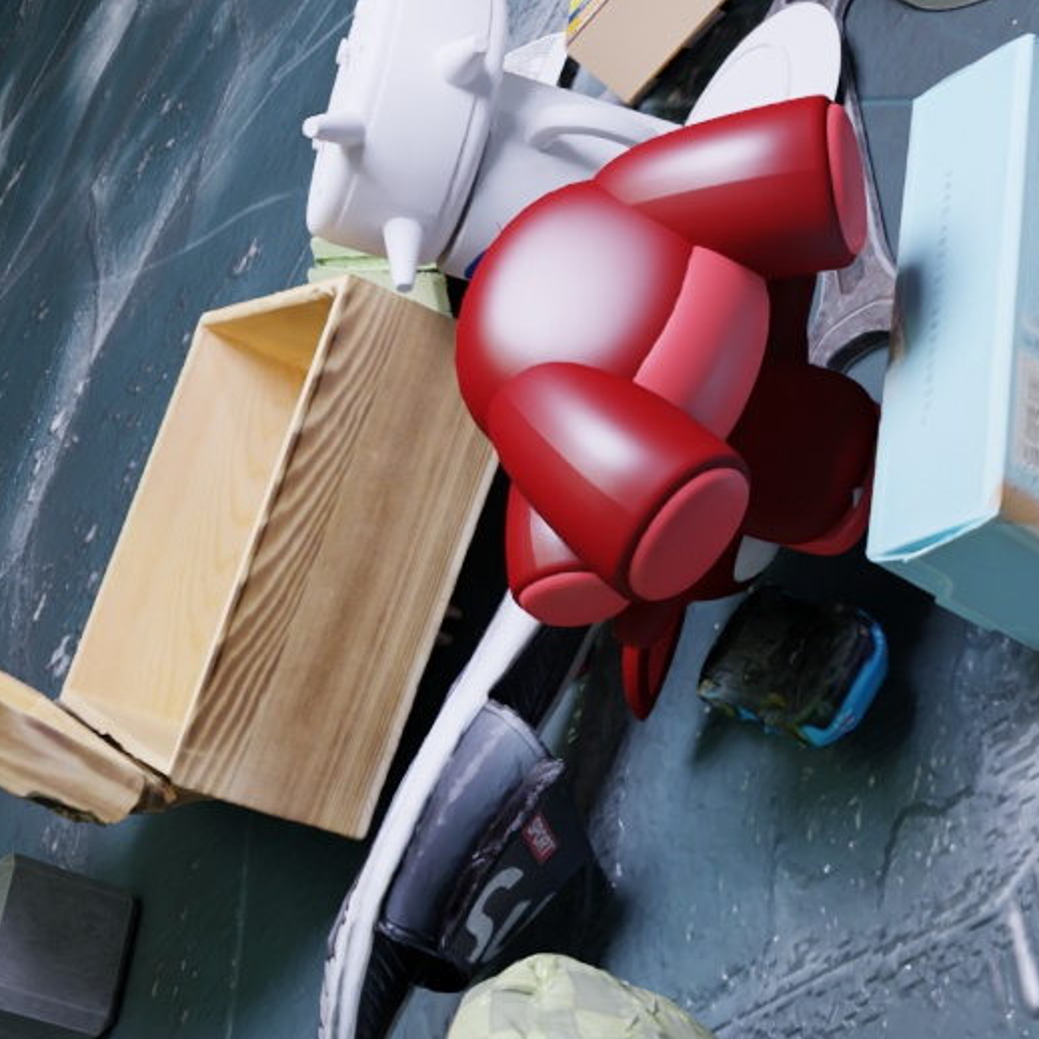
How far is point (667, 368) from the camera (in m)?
0.52
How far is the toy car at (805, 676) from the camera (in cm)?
61.1
